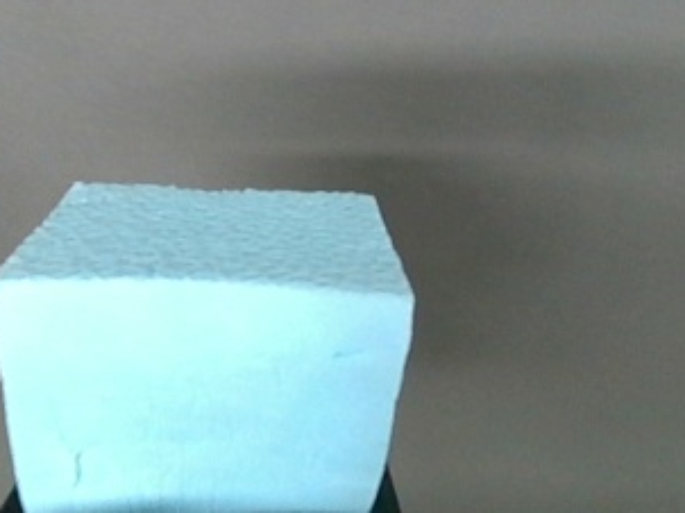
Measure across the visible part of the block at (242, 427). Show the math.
Physical size: about 5.3 cm
Opposite edges: (8, 420), (389, 432)
Size in pixels = sqrt((389 - 8)^2 + (432 - 420)^2) = 381 px
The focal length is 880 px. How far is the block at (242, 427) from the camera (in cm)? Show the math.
Depth = focal length * physical size / size in pixels = 880 * 5.3 / 381 = 12.2 cm
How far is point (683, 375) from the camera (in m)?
0.338
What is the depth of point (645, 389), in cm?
34.0
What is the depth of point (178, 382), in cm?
12.0
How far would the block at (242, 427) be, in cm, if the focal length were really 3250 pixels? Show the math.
Depth = focal length * physical size / size in pixels = 3250 * 5.3 / 381 = 45.2 cm
